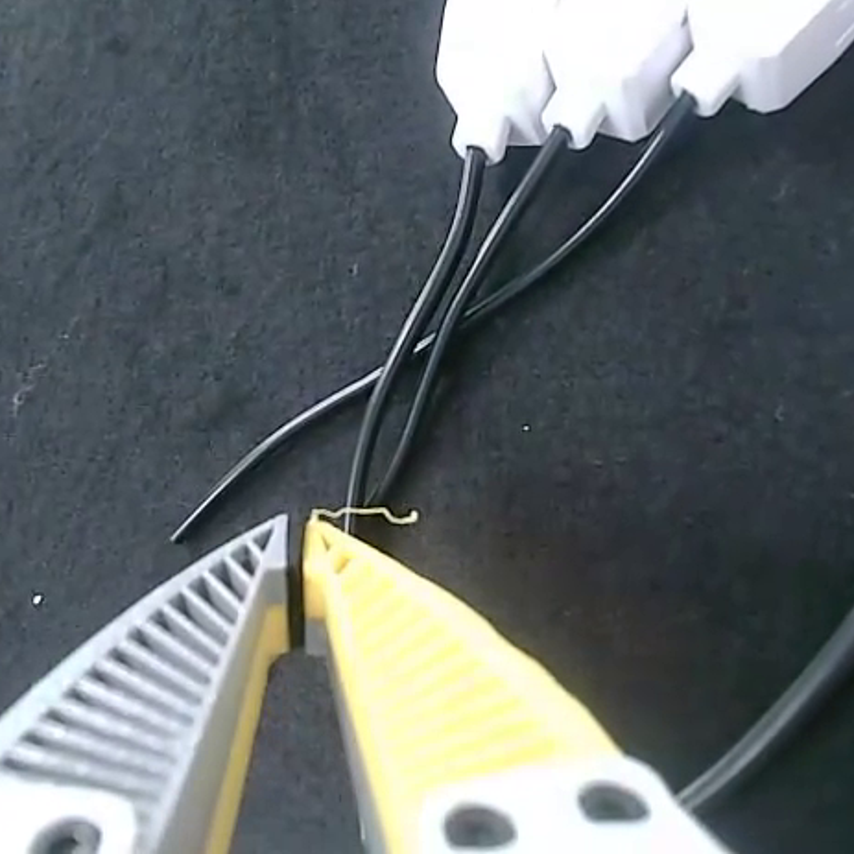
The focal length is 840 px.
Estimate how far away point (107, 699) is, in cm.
9.2
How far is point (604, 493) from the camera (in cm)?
15.3
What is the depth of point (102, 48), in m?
0.237
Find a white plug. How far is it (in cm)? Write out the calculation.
Position in the image: (616, 37)
Edges: (546, 58), (683, 58)
Apparent span = 683 - 546 = 137 px
True span ≈ 2.4 cm
Distance = focal length × true span / apparent span = 840 × 2.4 / 137 = 14.7 cm
